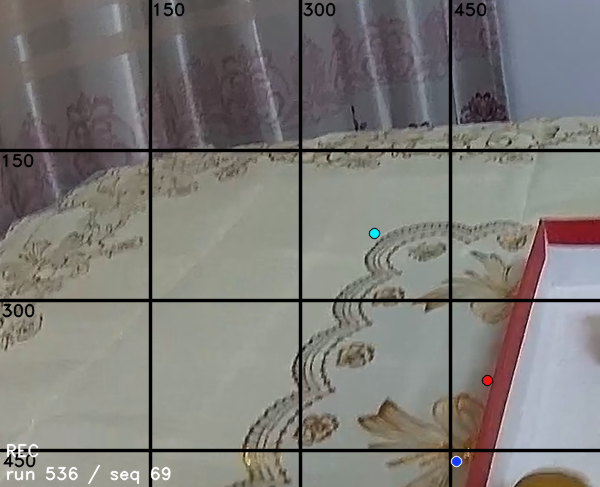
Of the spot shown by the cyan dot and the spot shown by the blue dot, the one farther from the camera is the spot shown by the cyan dot.
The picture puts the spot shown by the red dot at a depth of 10.5 in.
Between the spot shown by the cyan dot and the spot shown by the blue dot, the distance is 8.5 in.
